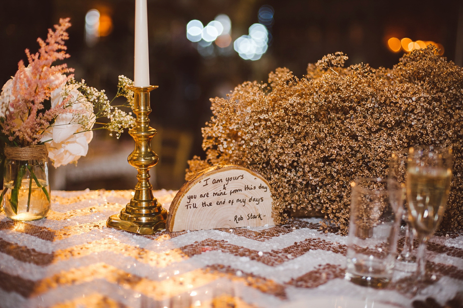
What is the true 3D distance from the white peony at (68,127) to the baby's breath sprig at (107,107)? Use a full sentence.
The 3D distance between the white peony at (68,127) and the baby's breath sprig at (107,107) comes to 6.7 centimeters.
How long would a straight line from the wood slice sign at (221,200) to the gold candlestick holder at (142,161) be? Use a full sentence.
The actual distance between the wood slice sign at (221,200) and the gold candlestick holder at (142,161) is close to 13.7 centimeters.
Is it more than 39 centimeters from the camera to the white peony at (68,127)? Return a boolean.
true
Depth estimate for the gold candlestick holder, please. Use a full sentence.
From the lens, the gold candlestick holder is about 79.6 centimeters away.
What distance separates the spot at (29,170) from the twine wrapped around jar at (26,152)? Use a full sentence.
A straight line from the spot at (29,170) to the twine wrapped around jar at (26,152) would be 3.3 centimeters long.
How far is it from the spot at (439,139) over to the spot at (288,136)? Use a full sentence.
The real-world distance between the spot at (439,139) and the spot at (288,136) is approximately 22.8 centimeters.
